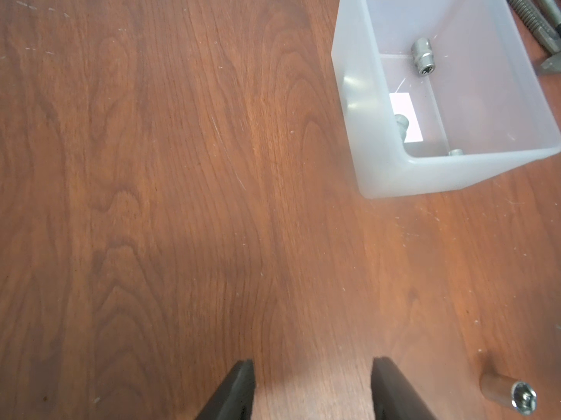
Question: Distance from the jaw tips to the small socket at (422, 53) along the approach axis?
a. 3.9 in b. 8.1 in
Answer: b. 8.1 in

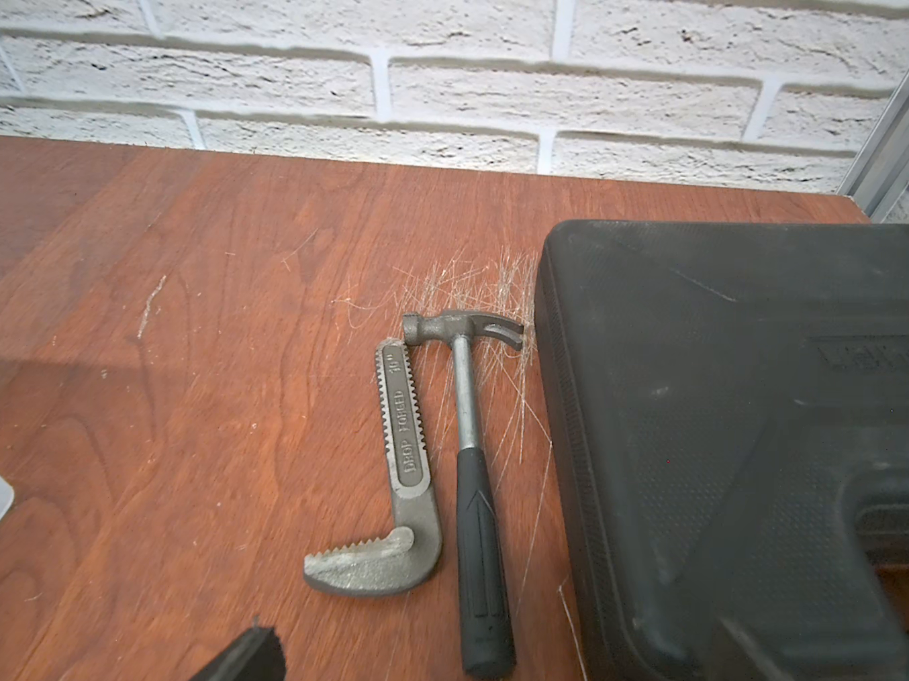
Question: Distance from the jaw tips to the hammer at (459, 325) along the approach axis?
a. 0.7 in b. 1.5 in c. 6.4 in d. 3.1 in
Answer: c. 6.4 in

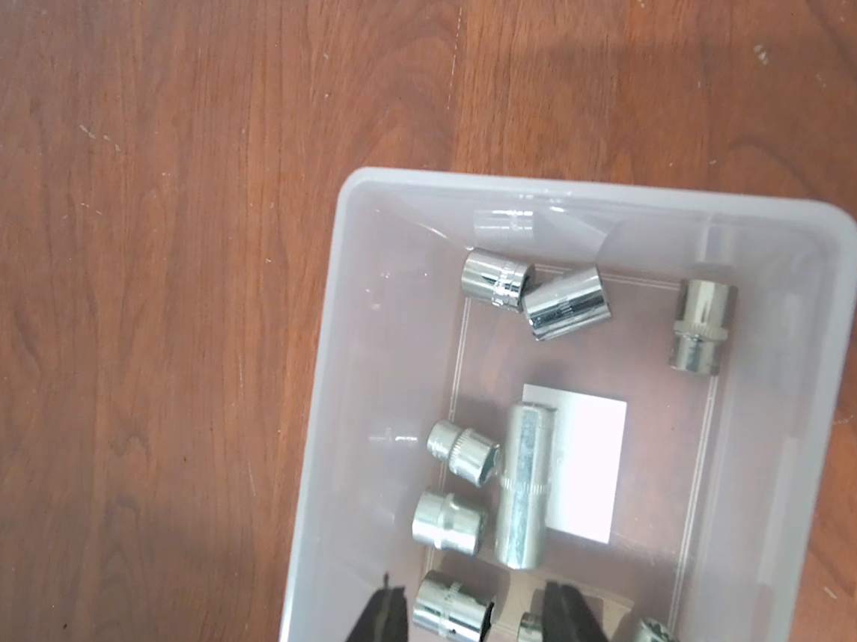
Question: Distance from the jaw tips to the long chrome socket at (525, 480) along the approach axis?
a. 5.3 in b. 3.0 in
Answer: b. 3.0 in

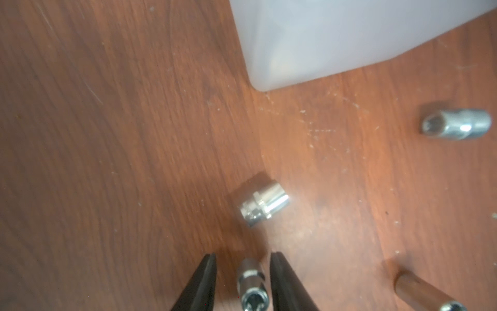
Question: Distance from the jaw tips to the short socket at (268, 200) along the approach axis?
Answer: 0.5 in.

